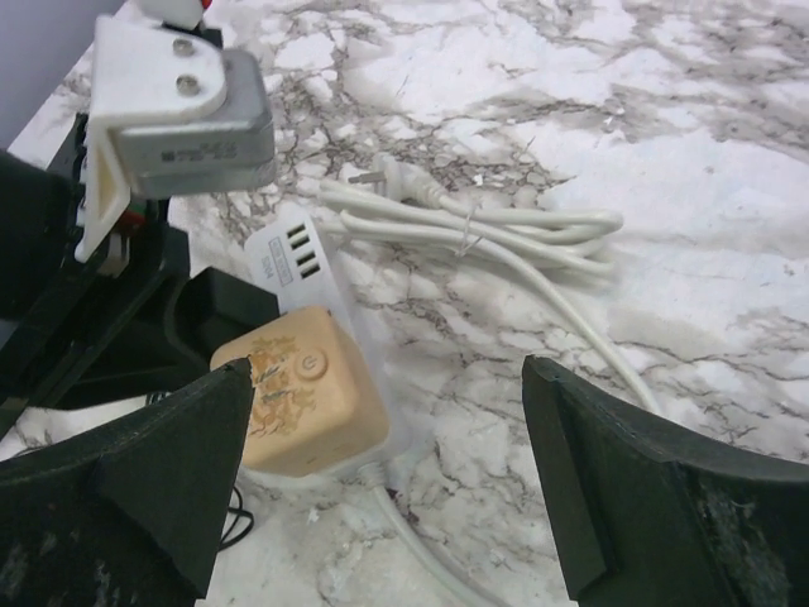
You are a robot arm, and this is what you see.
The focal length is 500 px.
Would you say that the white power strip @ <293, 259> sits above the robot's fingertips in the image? yes
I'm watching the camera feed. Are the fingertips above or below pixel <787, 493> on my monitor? above
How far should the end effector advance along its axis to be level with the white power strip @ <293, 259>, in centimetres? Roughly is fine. 13 centimetres
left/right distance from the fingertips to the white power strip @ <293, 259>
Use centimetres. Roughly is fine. 6 centimetres to the left
